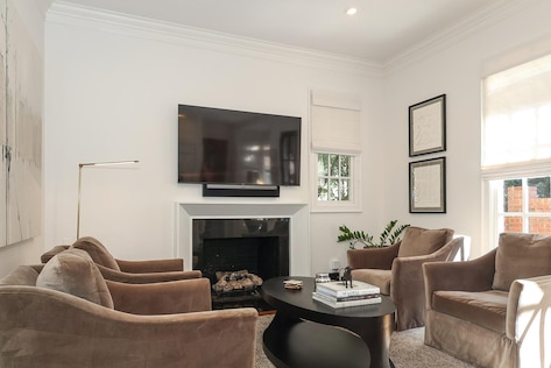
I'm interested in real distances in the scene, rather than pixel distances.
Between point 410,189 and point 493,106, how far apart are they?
4.45ft

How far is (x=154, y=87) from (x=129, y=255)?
5.88ft

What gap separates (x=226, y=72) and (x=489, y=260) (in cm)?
330

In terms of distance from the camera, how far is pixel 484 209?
12.7 feet

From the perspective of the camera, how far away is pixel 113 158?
151 inches

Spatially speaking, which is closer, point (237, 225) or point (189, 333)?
point (189, 333)

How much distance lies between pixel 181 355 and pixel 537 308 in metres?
2.16

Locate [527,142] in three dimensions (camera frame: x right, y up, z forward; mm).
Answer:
(2285, 369, 3473)

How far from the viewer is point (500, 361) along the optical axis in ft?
7.51

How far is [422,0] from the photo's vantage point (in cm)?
371

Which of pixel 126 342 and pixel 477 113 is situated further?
pixel 477 113

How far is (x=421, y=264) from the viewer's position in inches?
132

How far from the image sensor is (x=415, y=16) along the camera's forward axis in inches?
158

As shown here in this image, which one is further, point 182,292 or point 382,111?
point 382,111

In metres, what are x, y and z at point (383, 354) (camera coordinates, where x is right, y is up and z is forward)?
(0.63, -1.00, 2.15)

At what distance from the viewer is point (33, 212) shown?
2.99m

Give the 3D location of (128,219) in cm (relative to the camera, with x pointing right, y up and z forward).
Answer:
(-151, -37, 383)

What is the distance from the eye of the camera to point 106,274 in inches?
90.2

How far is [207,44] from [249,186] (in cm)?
167

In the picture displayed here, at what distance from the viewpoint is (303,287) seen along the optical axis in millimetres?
2925

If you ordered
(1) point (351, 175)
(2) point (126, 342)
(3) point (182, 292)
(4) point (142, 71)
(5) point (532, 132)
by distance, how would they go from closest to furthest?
(2) point (126, 342), (3) point (182, 292), (5) point (532, 132), (4) point (142, 71), (1) point (351, 175)

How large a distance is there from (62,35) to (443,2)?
371 centimetres

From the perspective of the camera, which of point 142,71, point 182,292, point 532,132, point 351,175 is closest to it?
point 182,292
